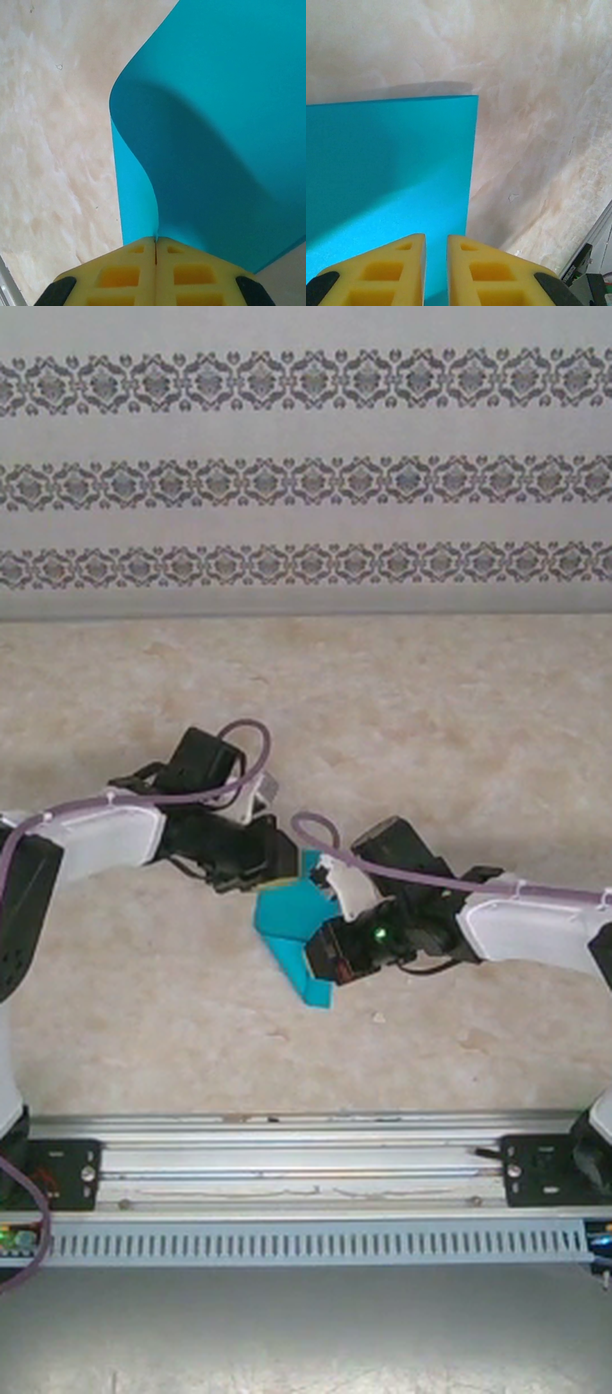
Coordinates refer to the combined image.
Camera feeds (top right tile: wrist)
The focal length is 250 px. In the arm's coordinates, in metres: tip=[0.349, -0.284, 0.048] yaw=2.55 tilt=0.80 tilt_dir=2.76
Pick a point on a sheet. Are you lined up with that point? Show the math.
Sheet: pixel (362, 178)
Where the gripper would land if lowered straight down: (389, 215)
Error right in the image: about -0.011 m
Error up in the image: about 0.022 m
Image right, in the arm's axes = (cos(yaw), sin(yaw)) = (cos(2.55), sin(2.55)) = (-0.830, 0.558)
Image up, in the arm's axes = (-sin(yaw), cos(yaw)) = (-0.558, -0.830)
Move = error right * image right + error up * image up = -0.011 * (-0.830, 0.558) + 0.022 * (-0.558, -0.830) = (-0.003, -0.024) m
Target = tip + move = (0.349, -0.284) + (-0.003, -0.024) = (0.346, -0.308) m
Length of the move = sqrt((-0.003)^2 + (-0.024)^2) = 0.024 m
Lined up (within 0.02 m)? 0.024 >= 0.02, so no
